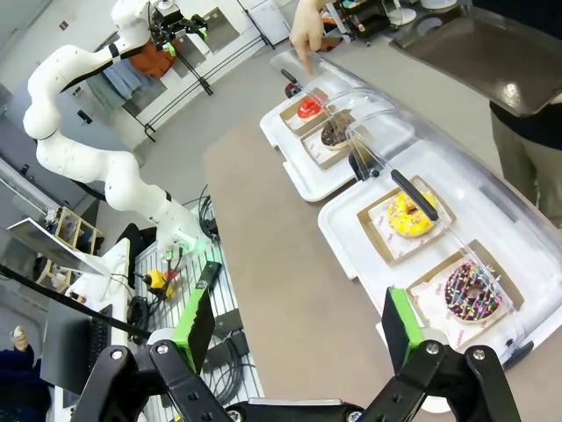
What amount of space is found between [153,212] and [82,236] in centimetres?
277.8

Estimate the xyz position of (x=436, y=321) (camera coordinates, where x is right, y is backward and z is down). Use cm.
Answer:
(23.9, -43.3, 15.9)

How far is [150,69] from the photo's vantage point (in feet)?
11.821

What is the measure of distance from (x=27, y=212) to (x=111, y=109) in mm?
1759

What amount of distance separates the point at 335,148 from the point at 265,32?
4099mm

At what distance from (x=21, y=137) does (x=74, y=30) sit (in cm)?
173.0

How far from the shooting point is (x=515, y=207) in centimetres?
42.7

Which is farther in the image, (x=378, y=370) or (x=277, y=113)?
(x=277, y=113)

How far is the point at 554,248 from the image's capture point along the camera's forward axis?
36.4 centimetres

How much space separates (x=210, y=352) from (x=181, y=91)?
14.218 feet

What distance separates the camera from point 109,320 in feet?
2.181

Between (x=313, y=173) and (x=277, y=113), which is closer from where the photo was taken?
(x=313, y=173)

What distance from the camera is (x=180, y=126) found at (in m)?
4.011

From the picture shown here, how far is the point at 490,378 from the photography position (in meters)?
0.073

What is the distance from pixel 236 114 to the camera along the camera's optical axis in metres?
3.272

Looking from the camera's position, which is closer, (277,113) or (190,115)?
(277,113)

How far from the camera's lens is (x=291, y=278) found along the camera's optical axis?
63.8cm

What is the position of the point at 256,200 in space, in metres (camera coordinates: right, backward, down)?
(-0.064, -0.831, -0.048)

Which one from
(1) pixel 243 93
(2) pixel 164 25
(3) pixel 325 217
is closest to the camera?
(3) pixel 325 217

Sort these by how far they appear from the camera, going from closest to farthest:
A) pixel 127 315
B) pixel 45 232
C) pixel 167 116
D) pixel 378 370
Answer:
1. pixel 378 370
2. pixel 45 232
3. pixel 127 315
4. pixel 167 116

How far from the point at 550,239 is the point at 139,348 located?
1163 millimetres

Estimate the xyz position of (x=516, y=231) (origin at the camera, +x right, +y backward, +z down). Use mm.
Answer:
(387, -423, 22)

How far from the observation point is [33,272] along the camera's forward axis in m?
2.552
